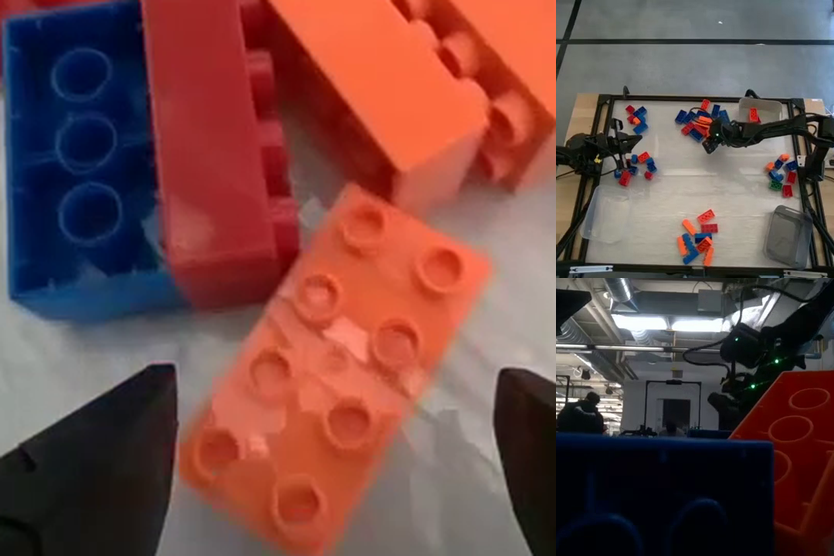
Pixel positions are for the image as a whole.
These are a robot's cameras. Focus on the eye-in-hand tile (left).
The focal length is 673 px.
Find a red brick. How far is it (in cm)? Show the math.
Pixel: (207, 122)
Edges: (151, 114), (274, 104)
Size in the image = √((274 - 151)² + (114 - 104)²) = 123 px
Physical size ≈ 2.4 cm
Distance from the camera = focal length × physical size / size in the image = 673 × 2.4 / 123 = 13.1 cm
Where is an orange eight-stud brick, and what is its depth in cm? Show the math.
Pixel: (339, 369)
Edges: (239, 522), (416, 217)
Size in the image = √((416 - 239)² + (522 - 217)²) = 353 px
Physical size ≈ 6.3 cm
Distance from the camera = focal length × physical size / size in the image = 673 × 6.3 / 353 = 12.0 cm
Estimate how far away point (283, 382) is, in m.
0.120
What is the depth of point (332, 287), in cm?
12.2
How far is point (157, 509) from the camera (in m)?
0.093
